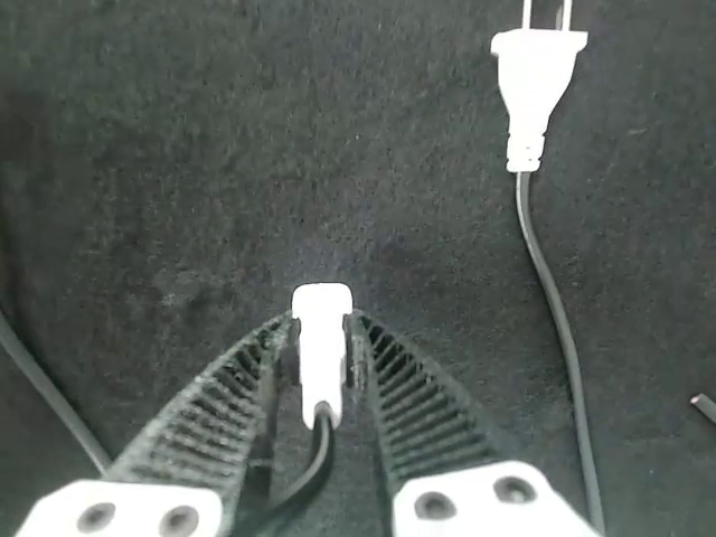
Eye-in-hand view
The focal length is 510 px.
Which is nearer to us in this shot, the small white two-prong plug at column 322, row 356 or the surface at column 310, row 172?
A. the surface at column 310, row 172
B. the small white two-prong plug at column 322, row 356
B. the small white two-prong plug at column 322, row 356
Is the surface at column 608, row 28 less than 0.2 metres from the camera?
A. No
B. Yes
B. Yes
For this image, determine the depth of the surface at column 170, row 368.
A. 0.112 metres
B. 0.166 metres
B. 0.166 metres
